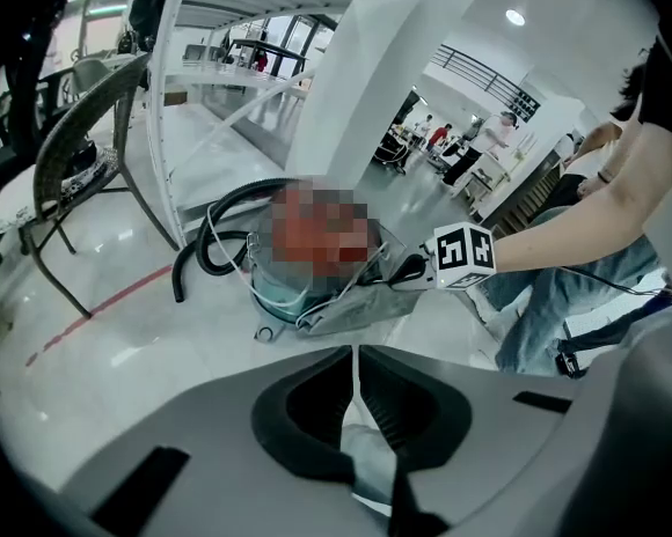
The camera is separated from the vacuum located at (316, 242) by 13.1 inches.
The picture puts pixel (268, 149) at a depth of 33.5 inches.
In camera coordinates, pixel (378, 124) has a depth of 19.4 inches.
